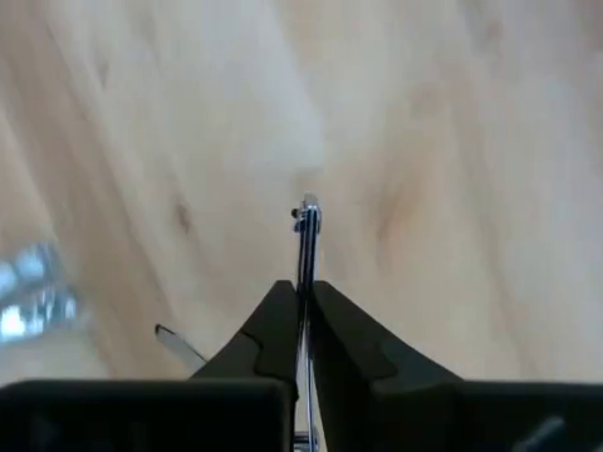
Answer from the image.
Compute the depth of the spot at (147, 212) in camera coordinates. [centimeters]
Answer:
Around 17.8 cm.
Where along the depth axis is the spot at (364, 232), counting from the camera? [centimeters]
Answer:
The camera is 18.5 cm from the spot at (364, 232).
how far the spot at (147, 212) from the spot at (103, 202)
[centimeters]
Answer:
~2.1 cm
please estimate depth for the spot at (27, 330)
[centimeters]
Answer:
Its depth is about 17.5 cm.
Please report the distance between the lens and the spot at (553, 107). [centimeters]
Answer:
18.4 cm from the camera.
